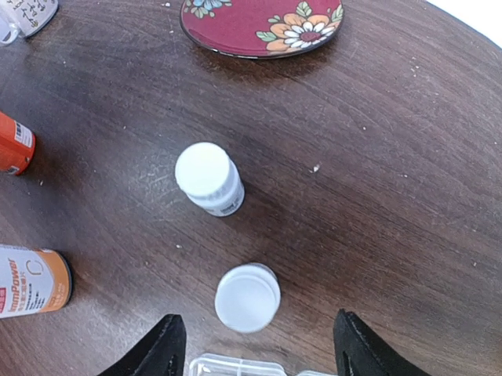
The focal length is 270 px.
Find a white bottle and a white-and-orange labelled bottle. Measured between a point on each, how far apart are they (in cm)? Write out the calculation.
White bottle: at (206, 172), depth ≈ 13.1 cm
White-and-orange labelled bottle: at (35, 276), depth ≈ 13.9 cm
Offset in the image plane ≈ 15.2 cm
Depth offset = 13.9 − 13.1 = 0.8 cm
Straight-line distance = √(offset in the image plane² + depth offset²) = √(15.2² + 0.8²) = 15.2 cm
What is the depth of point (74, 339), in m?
0.164
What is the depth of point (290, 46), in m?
0.204
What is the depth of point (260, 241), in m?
0.179
